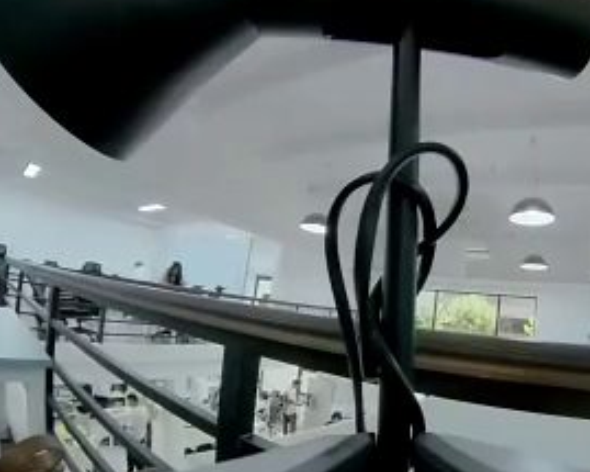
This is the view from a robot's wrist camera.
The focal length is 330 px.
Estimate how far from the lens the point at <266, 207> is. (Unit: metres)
7.42 metres
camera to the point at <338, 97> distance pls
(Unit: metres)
4.93 metres
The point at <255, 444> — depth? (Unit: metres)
0.60 metres
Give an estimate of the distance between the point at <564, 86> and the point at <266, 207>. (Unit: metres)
5.90 metres
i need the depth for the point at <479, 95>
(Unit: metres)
3.84 metres
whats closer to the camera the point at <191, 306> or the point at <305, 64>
The point at <191, 306>
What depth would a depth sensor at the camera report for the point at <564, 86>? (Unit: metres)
3.07 metres
